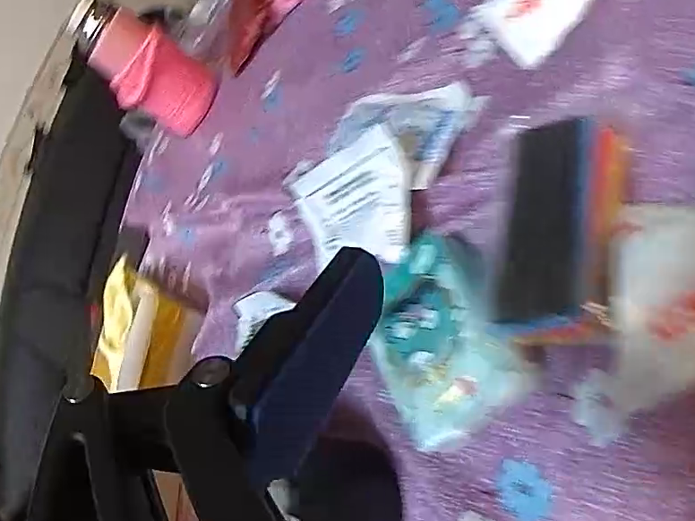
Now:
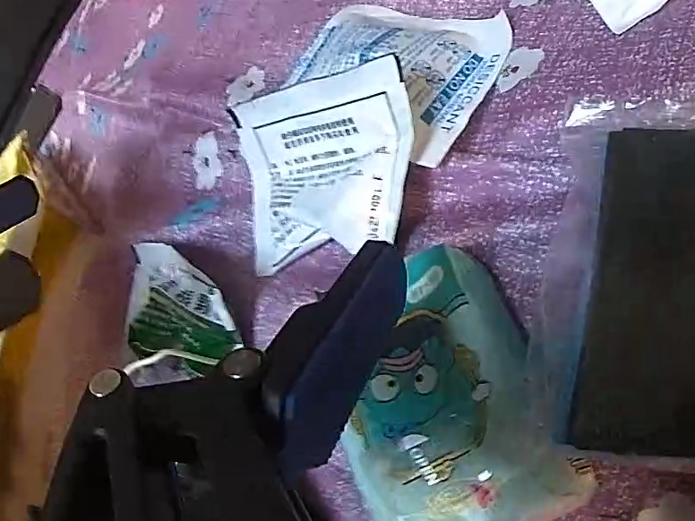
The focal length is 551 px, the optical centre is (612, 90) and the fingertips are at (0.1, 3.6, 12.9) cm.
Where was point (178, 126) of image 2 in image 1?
[252, 217]
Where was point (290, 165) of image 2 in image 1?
[335, 216]
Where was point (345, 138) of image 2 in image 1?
[366, 186]
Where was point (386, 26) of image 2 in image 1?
[383, 106]
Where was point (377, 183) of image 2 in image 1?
[391, 209]
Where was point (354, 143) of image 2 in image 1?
[372, 188]
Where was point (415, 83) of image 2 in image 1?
[404, 138]
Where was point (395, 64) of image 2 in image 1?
[387, 127]
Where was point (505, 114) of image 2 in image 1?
[469, 144]
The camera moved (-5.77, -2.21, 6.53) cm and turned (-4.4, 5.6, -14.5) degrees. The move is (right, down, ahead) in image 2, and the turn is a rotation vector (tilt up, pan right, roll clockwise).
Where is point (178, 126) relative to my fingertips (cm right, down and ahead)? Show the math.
Match in image 1: (252, 217)
Lens distortion: noticeable, but triangulation still works here
With the camera's turn undone = (252, 217) rotated by (4.4, -5.6, 14.5) degrees = (157, 75)
Parallax in y = 75 - 126 = -51 px
Pixels from centre = 75 - 90 = -15 px
Depth = (focal length * move down - pixels from centre * move ahead) / parallax = (551 * (-2.21) - (-15) * 6.53) / (-51) = (-1217.71 - (-97.95)) / (-51) = -1119.76 / (-51) = 22.0 cm
Right of the camera ≈ -22.5 cm
Down from the camera ≈ 1.9 cm
Offset = (right, down, depth) - fingertips = (-22.5, 1.9, 22.0) - (0.1, 3.6, 12.9) = (-22.6, -1.7, 9.1) cm
Between the fingers? no
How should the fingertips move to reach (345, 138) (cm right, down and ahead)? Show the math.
Match in image 1: (366, 186)
Lens distortion: noticeable, but triangulation still works here
With the camera's turn undone = (366, 186) rotated by (4.4, -5.6, 14.5) degrees = (289, 73)
Parallax in y = 73 - 138 = -65 px
Pixels from centre = 73 - 90 = -17 px
Depth = (focal length * move down - pixels from centre * move ahead) / parallax = (551 * (-2.21) - (-17) * 6.53) / (-65) = (-1217.71 - (-111.01)) / (-65) = -1106.7 / (-65) = 17.0 cm
Right of the camera ≈ -9.0 cm
Down from the camera ≈ 1.6 cm
Offset = (right, down, depth) - fingertips = (-9.0, 1.6, 17.0) - (0.1, 3.6, 12.9) = (-9.1, -2.0, 4.1) cm
Between the fingers? no
